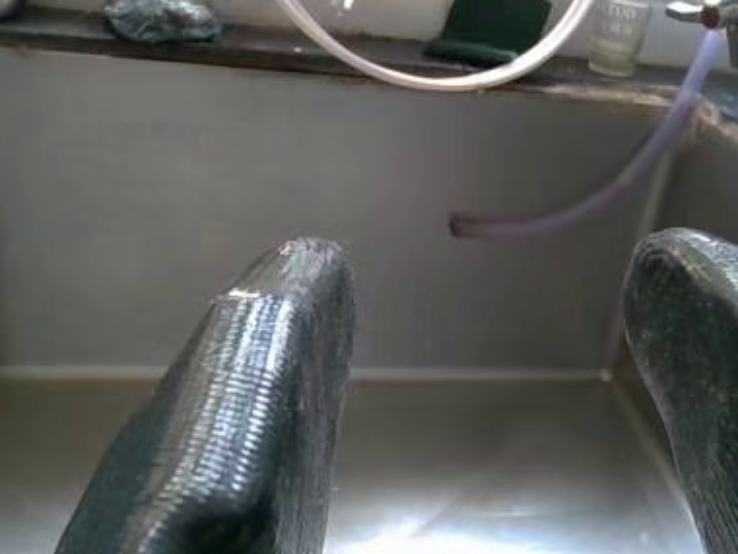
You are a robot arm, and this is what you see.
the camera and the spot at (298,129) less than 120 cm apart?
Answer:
Yes.
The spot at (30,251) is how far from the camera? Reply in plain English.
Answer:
Its depth is about 50.4 cm.
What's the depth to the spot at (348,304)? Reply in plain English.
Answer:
Its depth is about 9.9 cm.
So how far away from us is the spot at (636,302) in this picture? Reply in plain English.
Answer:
9.9 cm or so.
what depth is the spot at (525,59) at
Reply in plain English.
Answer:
It's roughly 47.3 cm from the lens.
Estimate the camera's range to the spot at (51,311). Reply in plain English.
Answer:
52.5 cm or so.
